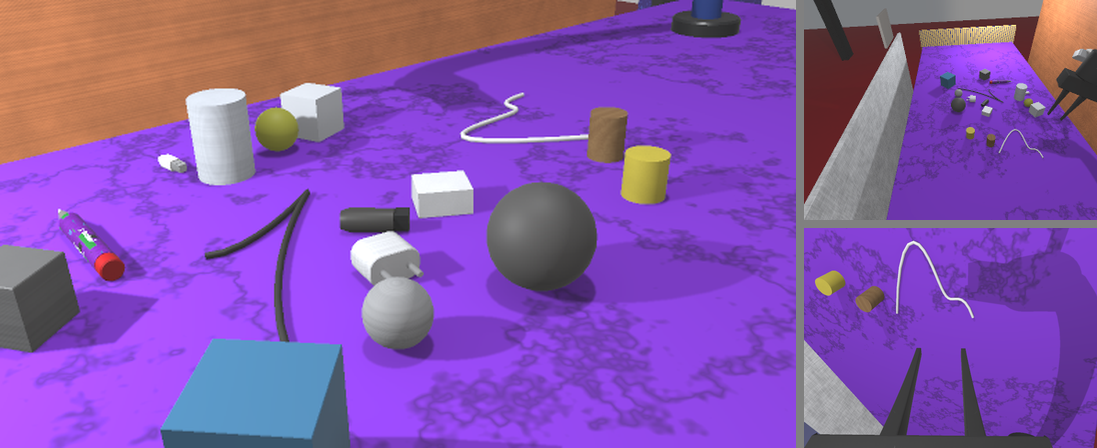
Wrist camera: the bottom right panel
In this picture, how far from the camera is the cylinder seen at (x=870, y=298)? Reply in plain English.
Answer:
The camera is 13.3 inches from the cylinder seen at (x=870, y=298).
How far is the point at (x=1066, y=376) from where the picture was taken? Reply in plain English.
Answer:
14.0 inches from the camera.
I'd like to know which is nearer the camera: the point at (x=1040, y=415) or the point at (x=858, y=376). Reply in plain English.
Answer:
Pretty sure it's the point at (x=1040, y=415).
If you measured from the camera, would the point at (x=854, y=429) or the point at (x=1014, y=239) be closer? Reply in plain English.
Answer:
It's the point at (x=1014, y=239).
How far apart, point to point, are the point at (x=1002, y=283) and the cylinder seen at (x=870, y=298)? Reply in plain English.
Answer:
About 8.5 inches, straight-line.
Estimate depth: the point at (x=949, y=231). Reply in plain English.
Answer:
Close to 10.4 inches.
